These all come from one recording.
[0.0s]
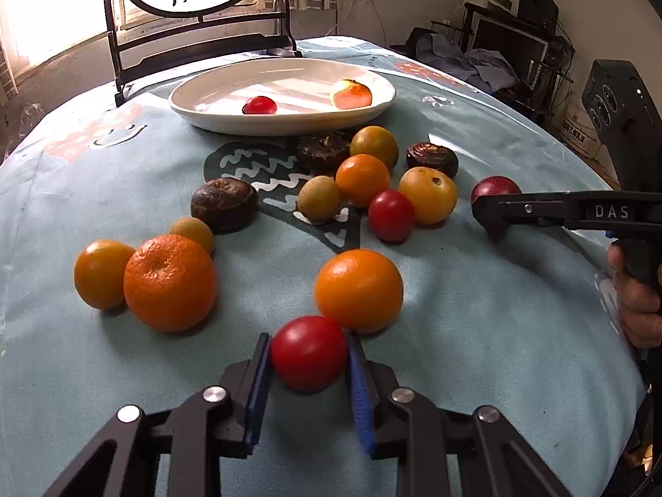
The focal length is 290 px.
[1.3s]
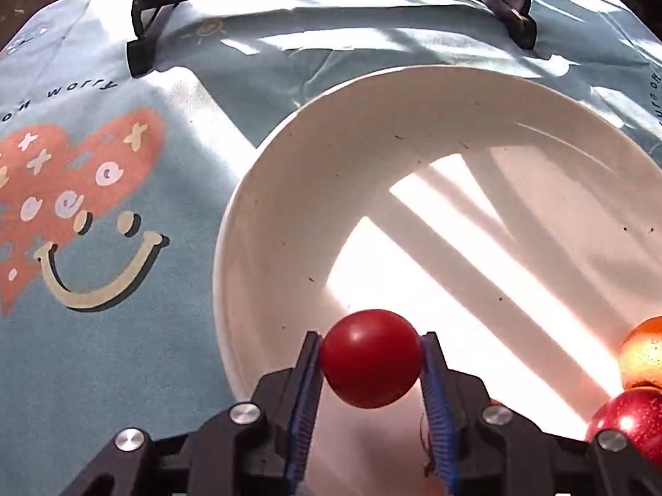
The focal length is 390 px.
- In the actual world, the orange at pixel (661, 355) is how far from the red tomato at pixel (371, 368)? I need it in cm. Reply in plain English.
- Measured point to point, the orange at pixel (661, 355) and the red tomato at pixel (371, 368) are 12.5cm apart.
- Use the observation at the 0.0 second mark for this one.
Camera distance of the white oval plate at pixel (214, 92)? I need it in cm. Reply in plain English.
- The range from the camera to the white oval plate at pixel (214, 92) is 31.4cm.
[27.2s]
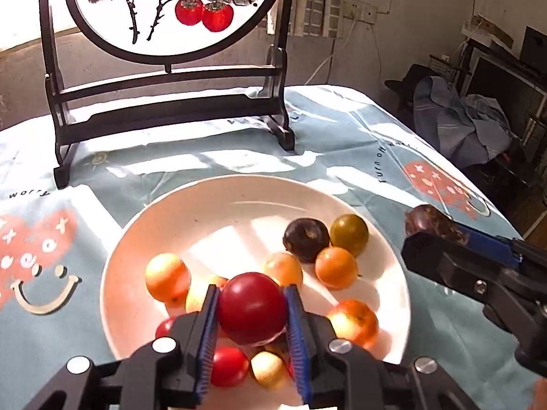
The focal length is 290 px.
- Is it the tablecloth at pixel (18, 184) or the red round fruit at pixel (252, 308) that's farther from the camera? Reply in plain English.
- Comparing the red round fruit at pixel (252, 308) and the tablecloth at pixel (18, 184), the more distant object is the tablecloth.
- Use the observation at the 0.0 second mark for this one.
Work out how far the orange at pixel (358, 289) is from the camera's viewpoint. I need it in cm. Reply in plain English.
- By my estimate, the orange at pixel (358, 289) is 11.2cm from the camera.
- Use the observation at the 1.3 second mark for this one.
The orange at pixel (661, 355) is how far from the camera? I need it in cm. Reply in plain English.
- In camera coordinates, the orange at pixel (661, 355) has a depth of 12.4cm.
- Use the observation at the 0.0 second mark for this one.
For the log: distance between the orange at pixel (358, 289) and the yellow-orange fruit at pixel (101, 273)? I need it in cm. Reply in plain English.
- The orange at pixel (358, 289) and the yellow-orange fruit at pixel (101, 273) are 12.5cm apart.
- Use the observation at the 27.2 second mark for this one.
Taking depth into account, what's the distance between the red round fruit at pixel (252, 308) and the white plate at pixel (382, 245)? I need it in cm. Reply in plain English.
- The distance separating the red round fruit at pixel (252, 308) and the white plate at pixel (382, 245) is roughly 19.9cm.
